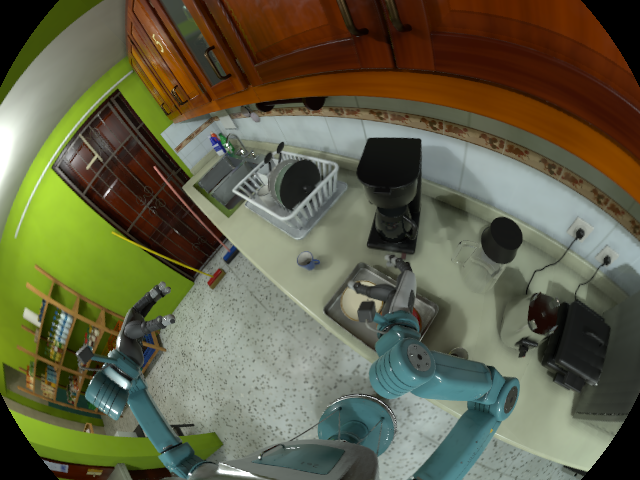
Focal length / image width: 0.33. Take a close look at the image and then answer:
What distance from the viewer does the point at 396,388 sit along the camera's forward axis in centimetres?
20.1

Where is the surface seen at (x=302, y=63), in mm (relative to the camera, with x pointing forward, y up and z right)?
(285, 310, -31)

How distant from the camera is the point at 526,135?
1.057 feet

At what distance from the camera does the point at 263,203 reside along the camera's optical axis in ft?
3.51

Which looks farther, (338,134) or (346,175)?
(346,175)

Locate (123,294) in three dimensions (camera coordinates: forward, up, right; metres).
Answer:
(1.563, -0.590, -2.126)

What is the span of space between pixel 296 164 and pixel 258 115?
2.246 ft

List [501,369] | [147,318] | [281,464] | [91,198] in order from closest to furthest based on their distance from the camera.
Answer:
[281,464], [501,369], [91,198], [147,318]

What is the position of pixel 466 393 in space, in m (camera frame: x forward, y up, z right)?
(0.210, -0.234, 0.223)

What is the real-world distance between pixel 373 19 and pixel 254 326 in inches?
78.13

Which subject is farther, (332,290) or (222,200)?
(222,200)

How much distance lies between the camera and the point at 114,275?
4.716ft

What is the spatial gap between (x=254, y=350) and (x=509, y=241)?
1.84m

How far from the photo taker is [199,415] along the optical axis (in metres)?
1.33

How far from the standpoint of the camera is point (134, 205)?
4.902 ft

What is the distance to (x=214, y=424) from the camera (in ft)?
4.12

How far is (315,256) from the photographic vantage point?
2.647 ft

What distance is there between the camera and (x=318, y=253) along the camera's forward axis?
31.89 inches

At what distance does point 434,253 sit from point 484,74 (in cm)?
60.4

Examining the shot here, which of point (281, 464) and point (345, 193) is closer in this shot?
point (281, 464)

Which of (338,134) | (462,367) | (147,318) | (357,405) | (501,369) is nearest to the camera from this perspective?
(462,367)

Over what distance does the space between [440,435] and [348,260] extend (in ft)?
4.56

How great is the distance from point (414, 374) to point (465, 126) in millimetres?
634
